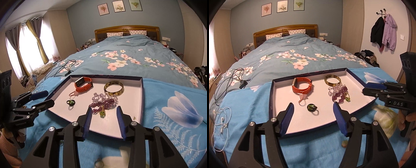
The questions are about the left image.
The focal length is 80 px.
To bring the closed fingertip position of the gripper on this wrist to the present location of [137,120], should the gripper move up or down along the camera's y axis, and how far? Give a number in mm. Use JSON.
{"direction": "down", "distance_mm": 33}

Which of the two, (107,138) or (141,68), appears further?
(141,68)

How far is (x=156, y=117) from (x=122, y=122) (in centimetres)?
12.1

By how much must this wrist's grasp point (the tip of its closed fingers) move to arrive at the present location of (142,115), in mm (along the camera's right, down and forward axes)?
(73, 13, 5)

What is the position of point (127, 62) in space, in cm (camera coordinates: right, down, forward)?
(17.1, -19.3, 52.7)

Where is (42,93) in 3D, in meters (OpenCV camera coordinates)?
(-0.169, 0.012, 0.173)

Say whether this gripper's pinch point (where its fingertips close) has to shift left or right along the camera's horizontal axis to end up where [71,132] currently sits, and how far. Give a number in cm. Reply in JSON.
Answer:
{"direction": "left", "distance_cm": 3.2}

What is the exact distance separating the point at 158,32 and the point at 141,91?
6.968 ft

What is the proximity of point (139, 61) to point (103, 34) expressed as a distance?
183.2 centimetres

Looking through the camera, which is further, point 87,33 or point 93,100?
point 87,33

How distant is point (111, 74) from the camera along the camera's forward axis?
0.457 m

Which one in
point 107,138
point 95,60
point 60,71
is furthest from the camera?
point 60,71

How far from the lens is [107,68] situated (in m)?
0.488

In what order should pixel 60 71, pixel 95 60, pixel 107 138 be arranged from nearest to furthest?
pixel 107 138
pixel 95 60
pixel 60 71

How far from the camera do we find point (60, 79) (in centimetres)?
39.7

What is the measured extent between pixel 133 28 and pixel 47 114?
2.216 meters

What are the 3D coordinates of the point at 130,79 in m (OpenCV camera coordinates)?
(0.086, -0.031, 0.240)

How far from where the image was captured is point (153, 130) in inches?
2.42

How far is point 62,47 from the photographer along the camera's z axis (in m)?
2.018

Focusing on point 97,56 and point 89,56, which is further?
point 89,56

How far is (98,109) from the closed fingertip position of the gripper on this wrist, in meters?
0.070

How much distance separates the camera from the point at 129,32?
1.526 metres

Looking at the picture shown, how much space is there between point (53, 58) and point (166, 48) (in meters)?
2.955

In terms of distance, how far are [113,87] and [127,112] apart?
0.102 meters

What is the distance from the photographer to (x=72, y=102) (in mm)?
227

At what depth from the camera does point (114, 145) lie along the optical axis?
124 mm

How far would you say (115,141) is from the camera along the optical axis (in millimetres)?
130
